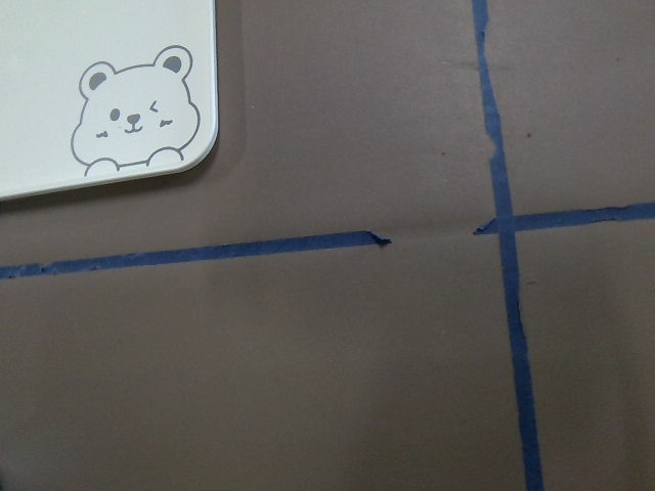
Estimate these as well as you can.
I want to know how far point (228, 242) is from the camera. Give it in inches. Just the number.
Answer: 13.3
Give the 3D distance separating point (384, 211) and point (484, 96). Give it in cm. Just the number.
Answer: 10.2
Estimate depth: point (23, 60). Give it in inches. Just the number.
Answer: 16.2
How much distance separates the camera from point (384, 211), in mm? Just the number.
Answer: 318
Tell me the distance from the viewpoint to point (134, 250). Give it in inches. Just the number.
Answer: 14.0
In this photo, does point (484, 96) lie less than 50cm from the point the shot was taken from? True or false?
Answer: True.
